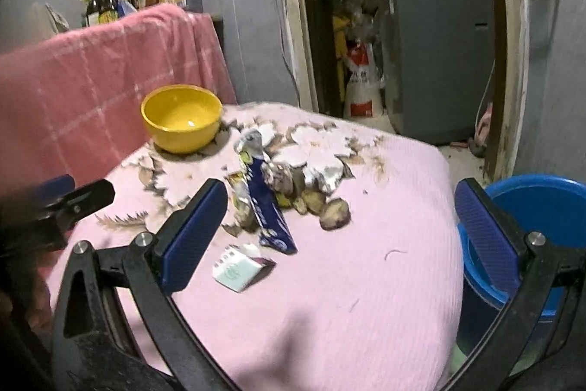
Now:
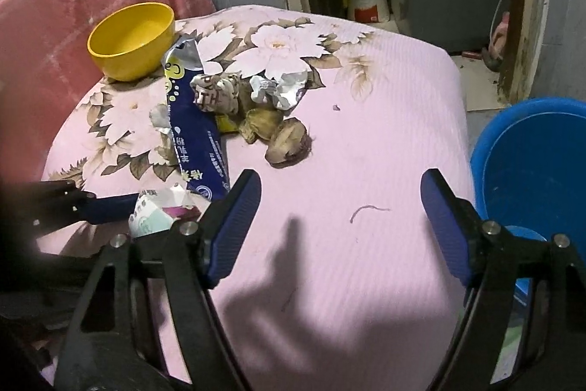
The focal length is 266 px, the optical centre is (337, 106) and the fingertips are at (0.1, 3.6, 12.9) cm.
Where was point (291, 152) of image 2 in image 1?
[340, 220]
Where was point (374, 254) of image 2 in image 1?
[402, 278]
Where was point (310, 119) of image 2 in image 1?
[349, 199]
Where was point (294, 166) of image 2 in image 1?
[341, 229]
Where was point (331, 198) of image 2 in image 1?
[369, 247]
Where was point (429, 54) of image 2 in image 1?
[425, 153]
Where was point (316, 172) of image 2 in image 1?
[357, 232]
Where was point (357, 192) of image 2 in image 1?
[386, 243]
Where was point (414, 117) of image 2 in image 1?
[419, 198]
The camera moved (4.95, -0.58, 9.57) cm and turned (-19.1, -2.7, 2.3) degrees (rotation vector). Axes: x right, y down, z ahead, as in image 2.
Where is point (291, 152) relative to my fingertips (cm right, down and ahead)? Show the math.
Same point in image 1: (340, 220)
Lens distortion: small
Without the rotation = (340, 220) rotated by (19.1, 2.7, -2.3) degrees = (354, 125)
Disparity in x = 354 - 291 = 63 px
Pixels from centre = 354 - 337 = 17 px
Depth = (focal length × move right - pixels from centre × move ahead) / disparity = (266 × 4.95 - 17 × 9.57) / 63 = (1316.7 - 162.69) / 63 = 1154.01 / 63 = 18.3 cm
Right of the camera = (x - centre x) × depth / focal length = (291 - 337) × 18.3 / 266 = -3.2 cm
Down from the camera = (y - centre y) × depth / focal length = (152 - 106) × 18.3 / 266 = 3.2 cm
From the fingertips = (right, down, depth) - fingertips = (-3.2, 3.2, 18.3) - (0.1, 3.6, 12.9) = (-3.3, -0.4, 5.4) cm
Between the fingers? no
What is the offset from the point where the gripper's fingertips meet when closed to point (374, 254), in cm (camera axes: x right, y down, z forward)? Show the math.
Same point in image 1: (402, 278)
Lens distortion: too large to triangulate
Depth ≈ 12.8 cm
Right of the camera ≈ 2.0 cm
Down from the camera ≈ 8.0 cm
From the fingertips = (right, down, depth) - fingertips = (2.0, 8.0, 12.8) - (0.1, 3.6, 12.9) = (1.9, 4.4, -0.1) cm
Between the fingers? no
